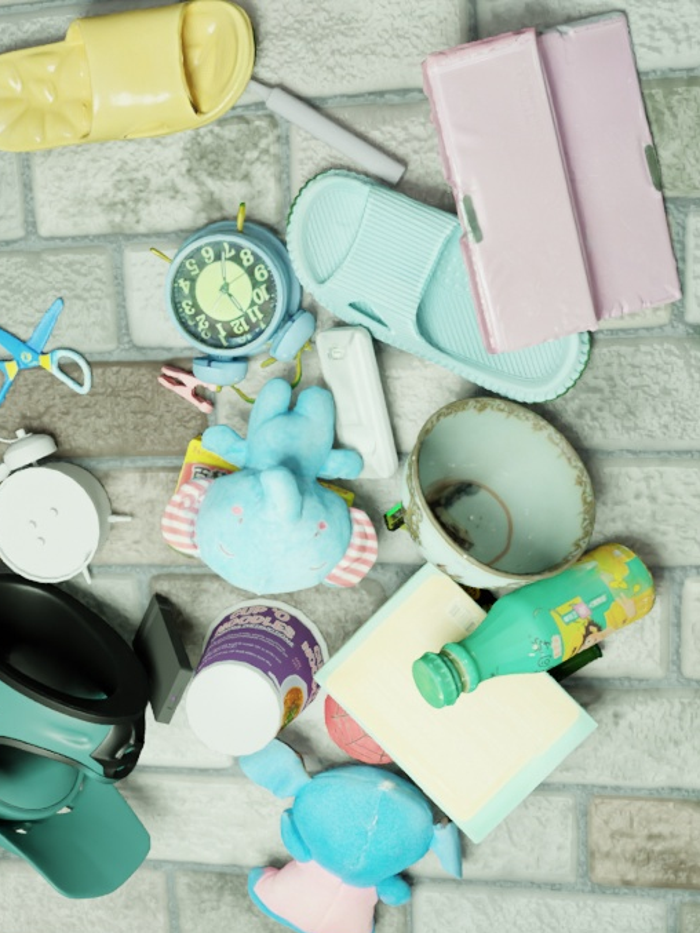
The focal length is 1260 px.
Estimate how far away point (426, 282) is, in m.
0.984
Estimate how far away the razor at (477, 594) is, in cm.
109.3
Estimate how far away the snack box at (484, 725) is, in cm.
105.9
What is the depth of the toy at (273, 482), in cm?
104.6
